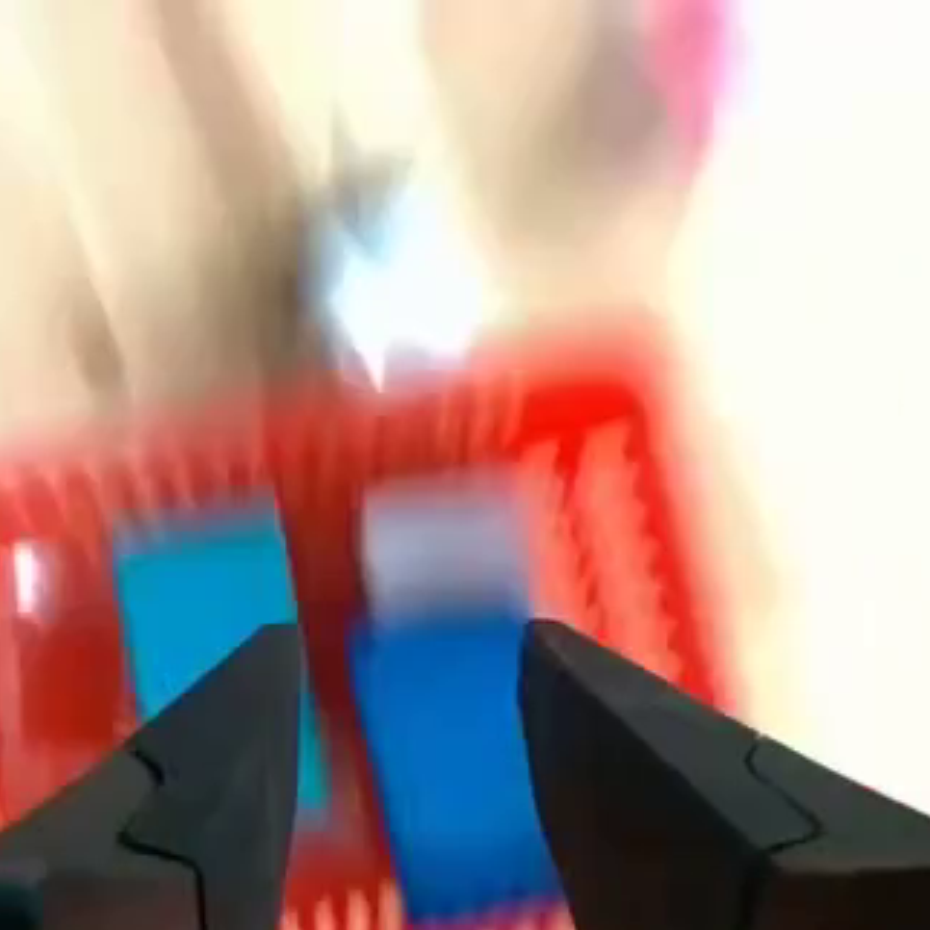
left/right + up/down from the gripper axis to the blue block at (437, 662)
The in-plane displacement from the gripper axis to the blue block at (437, 662) amounts to 0.4 inches to the right and 1.6 inches down.
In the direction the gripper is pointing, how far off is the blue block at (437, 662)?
For the fingertips to be even with the blue block at (437, 662), the arm must advance 2.8 inches.
